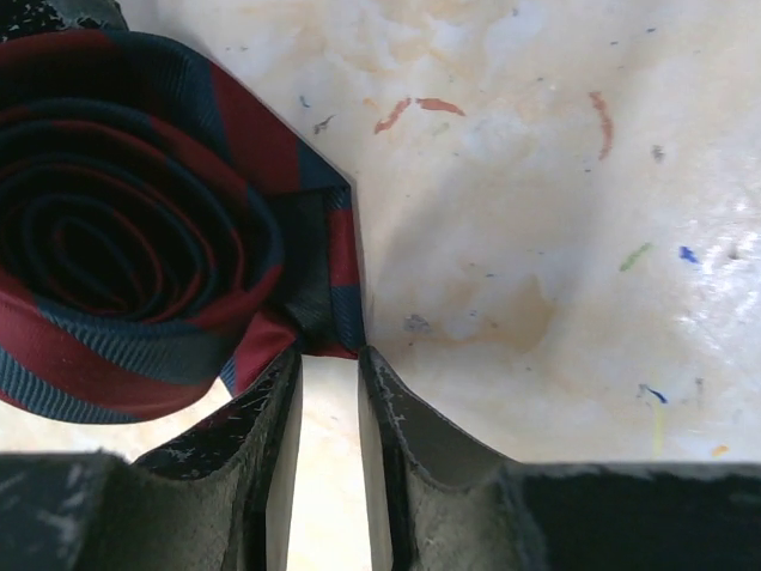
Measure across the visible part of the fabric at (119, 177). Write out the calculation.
True size ≈ 9.0 cm
Endpoints: (105, 32), (145, 419)
Apparent size = √((145 − 105)² + (419 − 32)²) = 389 px
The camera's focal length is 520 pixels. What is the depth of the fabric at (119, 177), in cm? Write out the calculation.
Depth = focal length × true size / apparent size = 520 × 9.0 / 389 = 12.0 cm
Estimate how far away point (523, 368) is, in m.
0.131
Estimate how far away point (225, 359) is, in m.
0.123
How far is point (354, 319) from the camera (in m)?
0.147
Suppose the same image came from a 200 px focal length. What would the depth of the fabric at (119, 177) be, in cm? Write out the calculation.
Depth = focal length × true size / apparent size = 200 × 9.0 / 389 = 4.6 cm
